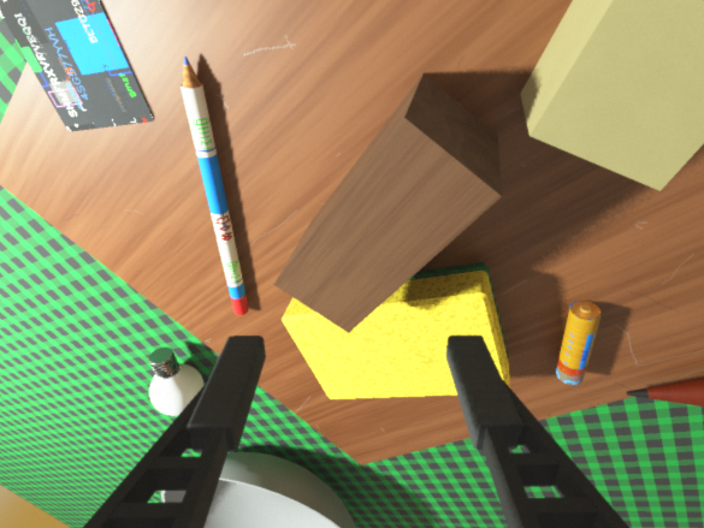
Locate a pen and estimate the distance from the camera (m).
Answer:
(213,184), 0.217 m

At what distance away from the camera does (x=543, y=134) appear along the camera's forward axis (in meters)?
0.130

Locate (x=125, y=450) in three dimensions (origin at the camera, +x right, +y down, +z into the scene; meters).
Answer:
(-0.249, 0.206, 0.477)

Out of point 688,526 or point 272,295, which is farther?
point 688,526

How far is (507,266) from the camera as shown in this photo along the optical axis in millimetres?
214

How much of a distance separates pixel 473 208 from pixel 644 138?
52 millimetres

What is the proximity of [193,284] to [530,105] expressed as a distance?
0.724ft

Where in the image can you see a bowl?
[276,517]

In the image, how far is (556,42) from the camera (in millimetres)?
143

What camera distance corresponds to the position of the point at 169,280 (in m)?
0.282

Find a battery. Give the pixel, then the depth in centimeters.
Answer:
(578, 342), 21.4 centimeters

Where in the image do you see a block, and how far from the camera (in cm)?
(395, 207), 14.9 cm

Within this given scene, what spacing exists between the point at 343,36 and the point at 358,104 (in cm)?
2.6

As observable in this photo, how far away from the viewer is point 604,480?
0.306m

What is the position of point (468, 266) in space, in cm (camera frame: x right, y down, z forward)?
(5.9, 0.1, 21.5)

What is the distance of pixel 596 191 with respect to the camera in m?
0.181

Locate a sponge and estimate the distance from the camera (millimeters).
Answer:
(403,337), 223 millimeters

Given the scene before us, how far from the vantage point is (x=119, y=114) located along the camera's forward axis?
21.4cm

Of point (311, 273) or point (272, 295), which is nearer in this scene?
point (311, 273)

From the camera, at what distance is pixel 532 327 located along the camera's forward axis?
0.233m

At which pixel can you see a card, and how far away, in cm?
(72, 52), 20.0 cm

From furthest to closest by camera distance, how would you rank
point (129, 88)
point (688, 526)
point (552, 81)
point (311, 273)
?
point (688, 526) → point (129, 88) → point (311, 273) → point (552, 81)

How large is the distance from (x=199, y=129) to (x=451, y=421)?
0.246 m
